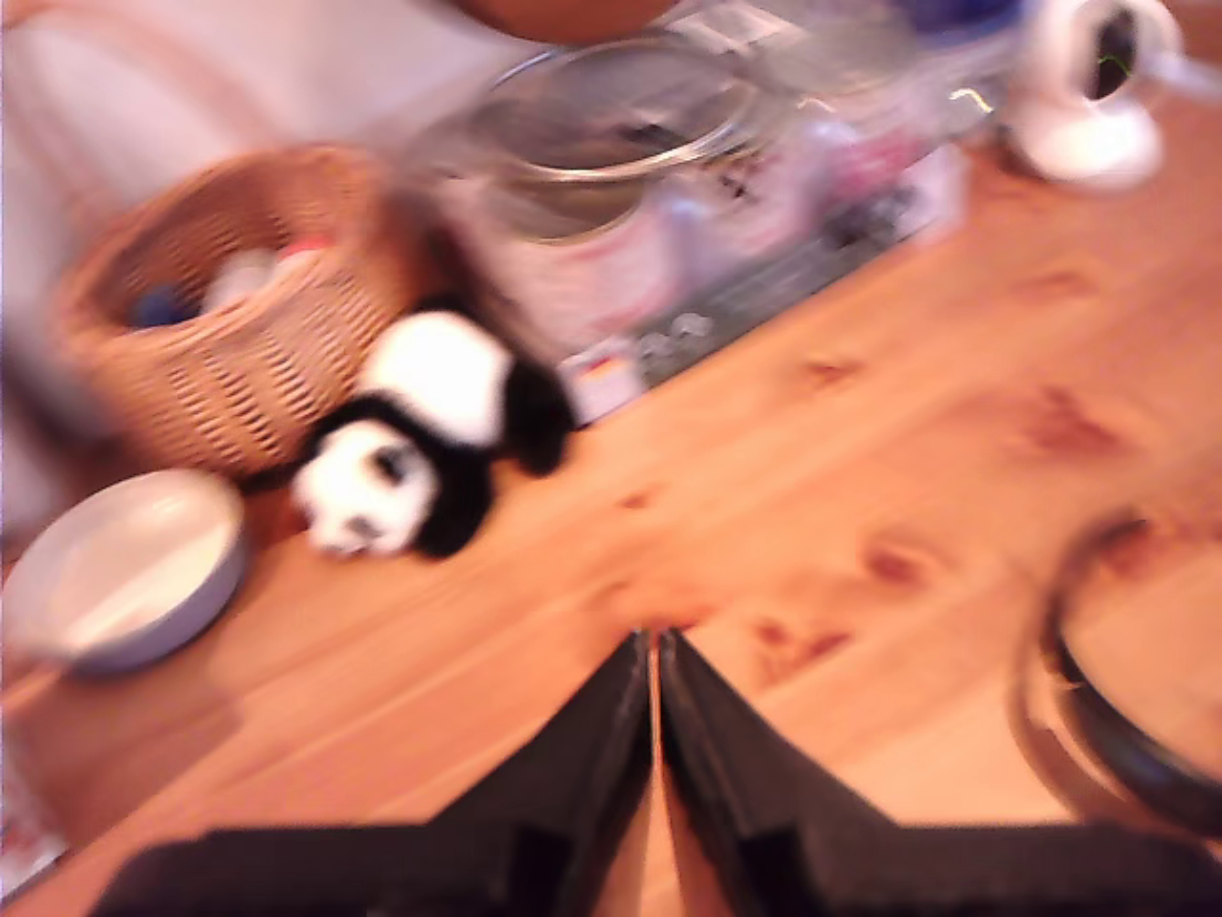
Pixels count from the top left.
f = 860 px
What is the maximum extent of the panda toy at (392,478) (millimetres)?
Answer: It's 147mm long.
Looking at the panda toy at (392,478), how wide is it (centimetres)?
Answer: The panda toy at (392,478): about 9.8cm.
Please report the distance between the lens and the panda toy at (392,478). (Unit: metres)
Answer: It's 0.462m away.
